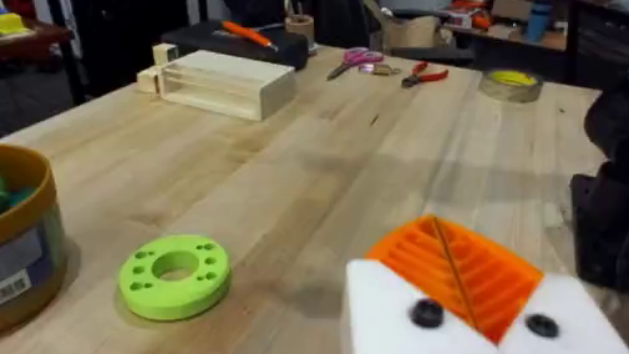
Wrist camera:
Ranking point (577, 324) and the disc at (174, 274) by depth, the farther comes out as the disc at (174, 274).
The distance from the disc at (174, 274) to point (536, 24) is 217.8 centimeters.
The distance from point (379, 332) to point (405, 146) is 53.4 centimeters.
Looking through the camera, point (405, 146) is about 62.4 centimeters away.
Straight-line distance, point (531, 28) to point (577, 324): 231.1 centimeters.
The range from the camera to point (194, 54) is 77.0 centimeters.
